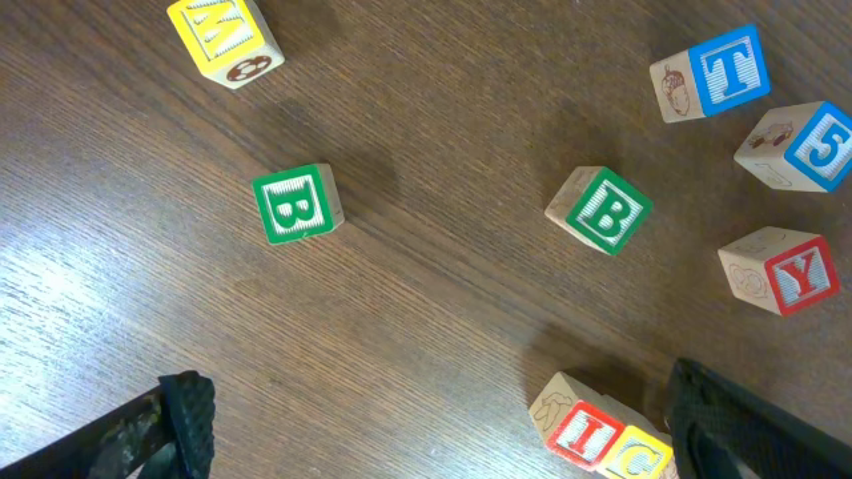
**Camera-to-wooden cube near 776,261 range, in millimeters?**
199

**How far would my fingertips travel in a straight line to get to the yellow block near 637,458, in millimeters?**
175

**Where does the wooden cube near 776,261 sit laterally compared with the fingertips, in millimeters?**
right: 164

